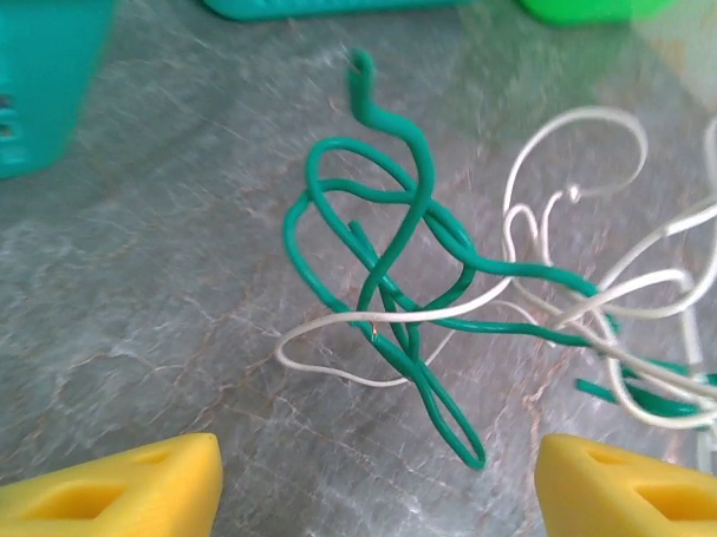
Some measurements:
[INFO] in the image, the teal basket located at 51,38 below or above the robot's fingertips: above
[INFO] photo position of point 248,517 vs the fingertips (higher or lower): lower
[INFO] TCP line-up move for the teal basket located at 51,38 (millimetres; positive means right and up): [-70, +76]
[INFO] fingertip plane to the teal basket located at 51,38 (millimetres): 41
